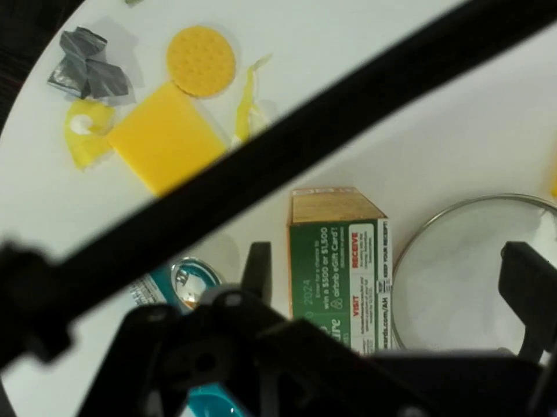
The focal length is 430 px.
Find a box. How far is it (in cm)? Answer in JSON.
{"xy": [331, 278], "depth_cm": 20.8}
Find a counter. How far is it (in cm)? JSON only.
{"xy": [452, 139], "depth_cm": 31.7}
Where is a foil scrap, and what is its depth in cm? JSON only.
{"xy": [90, 66], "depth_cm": 28.9}
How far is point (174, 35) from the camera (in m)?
0.301
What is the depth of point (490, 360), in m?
0.095
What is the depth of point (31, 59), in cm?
98.3
